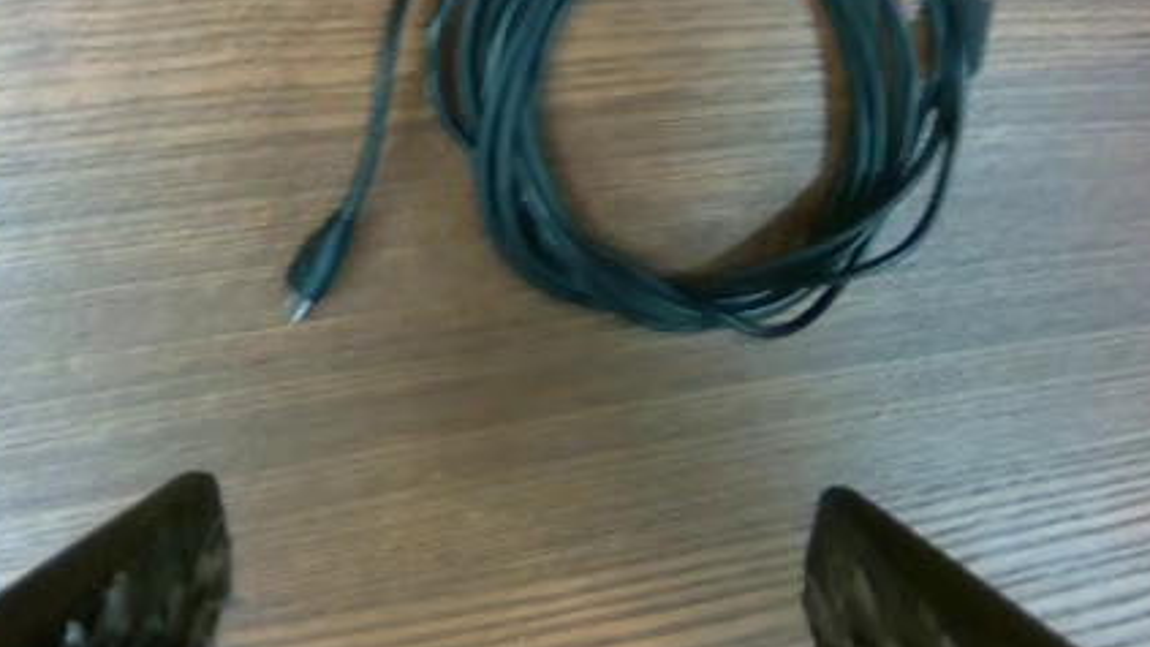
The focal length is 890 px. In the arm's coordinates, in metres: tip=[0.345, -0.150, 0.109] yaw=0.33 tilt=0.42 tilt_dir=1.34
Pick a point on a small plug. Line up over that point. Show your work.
Small plug: at (319, 262)
Going straight down, the gripper lands at: (406, 301)
Gap right in the picture: about -0.020 m
Gap up in the picture: about 0.011 m
Picture right, in the arm's axes = (cos(yaw), sin(yaw)) = (cos(0.33), sin(0.33)) = (0.946, 0.324)
Picture up, in the arm's axes = (-sin(yaw), cos(yaw)) = (-0.324, 0.946)
Move = gap right * picture right + gap up * picture up = -0.020 * (0.946, 0.324) + 0.011 * (-0.324, 0.946) = (-0.022, 0.004) m
New position = tip + move = (0.345, -0.150) + (-0.022, 0.004) = (0.323, -0.146) m
Distance to move = sqrt((-0.022)^2 + 0.004^2) = 0.022 m
Lined up before moving (within 0.02 m)? 0.022 >= 0.02, so no
